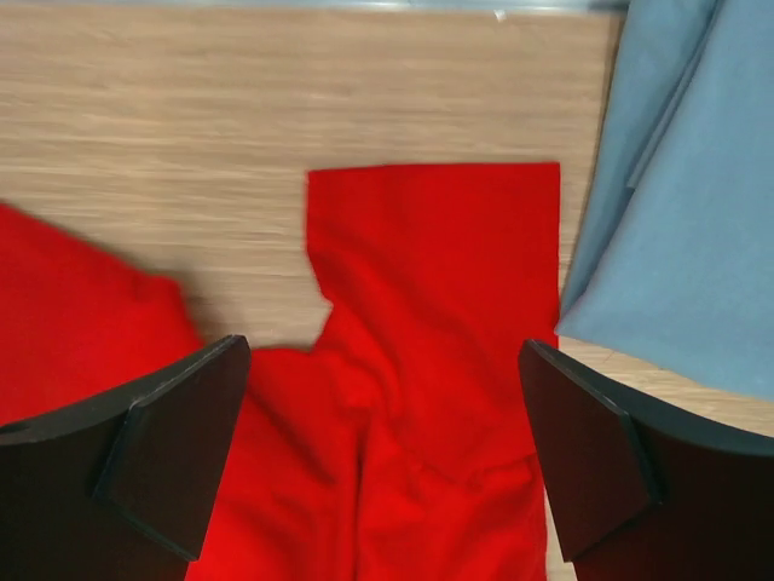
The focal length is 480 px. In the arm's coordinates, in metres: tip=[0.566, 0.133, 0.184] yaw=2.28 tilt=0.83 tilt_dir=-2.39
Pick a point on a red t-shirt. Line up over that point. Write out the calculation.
Red t-shirt: pixel (435, 268)
Spot straight below the gripper: (395, 309)
Error right in the picture ≈ 0.026 m
Error up in the picture ≈ 0.025 m
Picture right, in the arm's axes = (cos(yaw), sin(yaw)) = (cos(2.28), sin(2.28)) = (-0.651, 0.759)
Picture up, in the arm's axes = (-sin(yaw), cos(yaw)) = (-0.759, -0.651)
Move = error right · picture right + error up · picture up = 0.026 · (-0.651, 0.759) + 0.025 · (-0.759, -0.651) = (-0.036, 0.003) m
Goal = tip + move = (0.566, 0.133) + (-0.036, 0.003) = (0.530, 0.136) m
Length of the move = √((-0.036)² + 0.003²) = 0.036 m
Lined up before the move (within 0.02 m)? 0.036 ≥ 0.02, so no
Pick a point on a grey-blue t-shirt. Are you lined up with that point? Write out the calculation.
Grey-blue t-shirt: pixel (679, 219)
Spot straight below the gripper: (395, 309)
Error right in the picture ≈ 0.158 m
Error up in the picture ≈ 0.053 m
Picture right, in the arm's axes = (cos(yaw), sin(yaw)) = (cos(2.28), sin(2.28)) = (-0.651, 0.759)
Picture up, in the arm's axes = (-sin(yaw), cos(yaw)) = (-0.759, -0.651)
Move = error right · picture right + error up · picture up = 0.158 · (-0.651, 0.759) + 0.053 · (-0.759, -0.651) = (-0.143, 0.085) m
Goal = tip + move = (0.566, 0.133) + (-0.143, 0.085) = (0.423, 0.218) m
Length of the move = √((-0.143)² + 0.085²) = 0.166 m
Lined up (within 0.02 m)? 0.166 ≥ 0.02, so no
